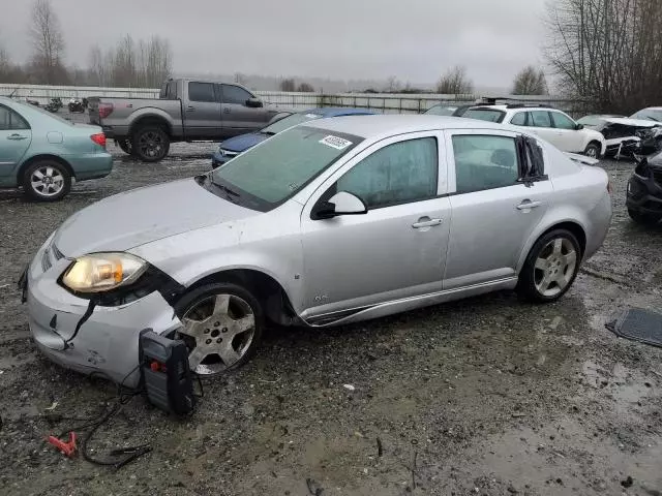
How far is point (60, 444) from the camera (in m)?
2.703
